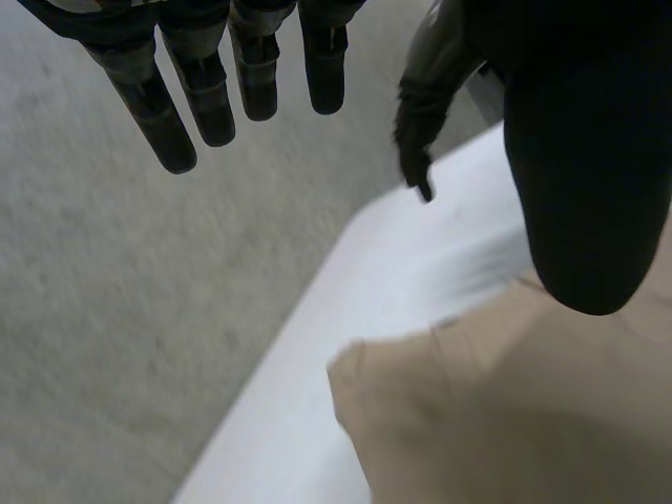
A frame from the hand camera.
Guess how far the point at (384, 189) is from the lens. In centimeters, please.
110.5 centimetres
depth of the point at (273, 134)
In centimeters, please.
92.9 centimetres
Is the point at (356, 258) further away from the camera than the point at (486, 189)? Yes or no?
yes
camera distance: the point at (71, 60) less than the point at (293, 395)? Yes or no?
no
Distance between the point at (356, 258) and the point at (285, 40) please
In centimeters, please.
63.9 centimetres
Depth of the point at (285, 40) from the viewer? In centimeters, please.
104.0 centimetres
The point at (384, 189) is how far from the point at (71, 60)? In centimeters, please.
72.7 centimetres
